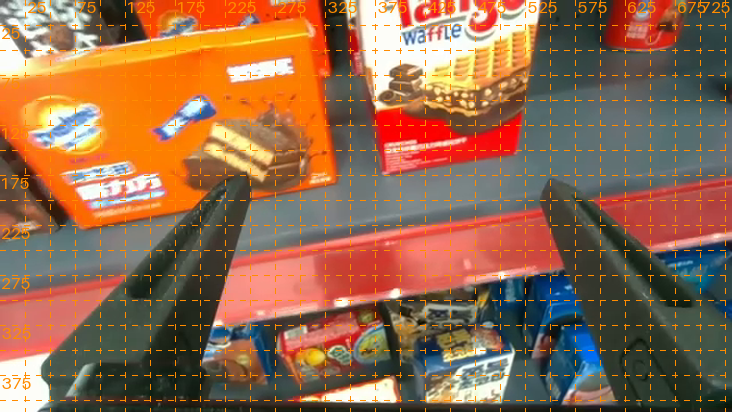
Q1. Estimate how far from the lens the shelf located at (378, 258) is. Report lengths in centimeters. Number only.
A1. 21.4

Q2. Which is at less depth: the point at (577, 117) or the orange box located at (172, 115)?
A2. orange box located at (172, 115)

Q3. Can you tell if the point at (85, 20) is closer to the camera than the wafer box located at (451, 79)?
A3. no

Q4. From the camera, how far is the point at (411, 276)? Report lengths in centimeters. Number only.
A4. 21.7

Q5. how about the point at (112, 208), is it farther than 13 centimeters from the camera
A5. yes

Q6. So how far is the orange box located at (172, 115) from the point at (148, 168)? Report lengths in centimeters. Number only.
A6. 4.0

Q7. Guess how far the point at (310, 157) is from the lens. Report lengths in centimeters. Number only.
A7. 23.8

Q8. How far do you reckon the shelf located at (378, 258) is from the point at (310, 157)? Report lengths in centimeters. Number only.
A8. 7.8

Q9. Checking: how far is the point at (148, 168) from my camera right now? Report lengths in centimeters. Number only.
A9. 22.4

